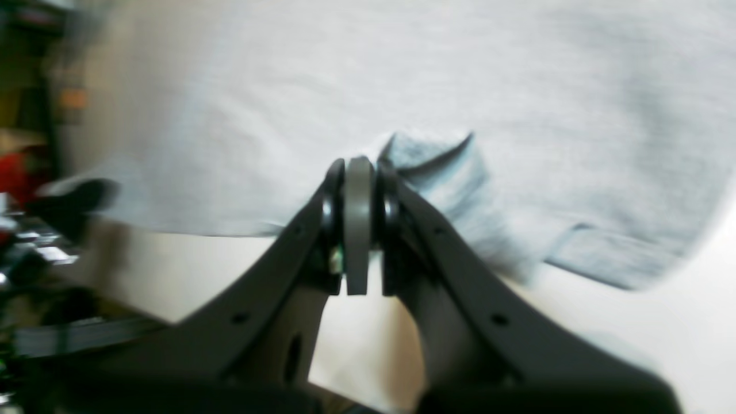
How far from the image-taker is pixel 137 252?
43.6 cm

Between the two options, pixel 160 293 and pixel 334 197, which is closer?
pixel 334 197

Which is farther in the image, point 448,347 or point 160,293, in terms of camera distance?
point 160,293

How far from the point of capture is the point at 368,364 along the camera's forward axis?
8.14 inches

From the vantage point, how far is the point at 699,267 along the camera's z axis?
0.120 metres

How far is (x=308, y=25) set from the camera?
9.75 inches

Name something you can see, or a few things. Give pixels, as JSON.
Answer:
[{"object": "T-shirt", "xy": [437, 161]}]

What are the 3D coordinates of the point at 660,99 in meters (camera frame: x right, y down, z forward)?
(0.120, -0.044, 0.128)

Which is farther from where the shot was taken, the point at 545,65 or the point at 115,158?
the point at 115,158

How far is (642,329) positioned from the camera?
0.129m

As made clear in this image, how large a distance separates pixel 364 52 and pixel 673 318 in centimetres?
21.5

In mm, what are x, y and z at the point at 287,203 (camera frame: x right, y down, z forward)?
(-66, -3, 257)

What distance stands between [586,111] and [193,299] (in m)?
0.381

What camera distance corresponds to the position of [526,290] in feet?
0.505

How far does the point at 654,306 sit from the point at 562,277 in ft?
0.111

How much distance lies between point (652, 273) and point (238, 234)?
0.291 meters

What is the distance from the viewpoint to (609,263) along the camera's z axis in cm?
13.6

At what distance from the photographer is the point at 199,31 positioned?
348 millimetres
